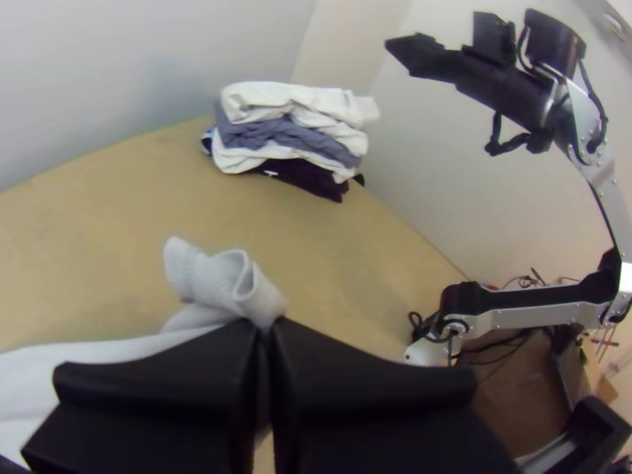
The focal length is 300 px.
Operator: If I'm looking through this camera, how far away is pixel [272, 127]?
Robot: The camera is 19.9 inches from pixel [272, 127].
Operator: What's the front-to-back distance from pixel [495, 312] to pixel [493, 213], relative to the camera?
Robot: Looks like 41.8 inches.
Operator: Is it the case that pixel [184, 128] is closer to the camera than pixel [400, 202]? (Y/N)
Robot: Y
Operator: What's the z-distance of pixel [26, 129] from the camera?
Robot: The depth is 12.5 inches.
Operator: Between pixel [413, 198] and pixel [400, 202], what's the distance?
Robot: Best guess: 3.6 inches.
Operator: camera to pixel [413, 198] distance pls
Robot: 68.8 inches or so.
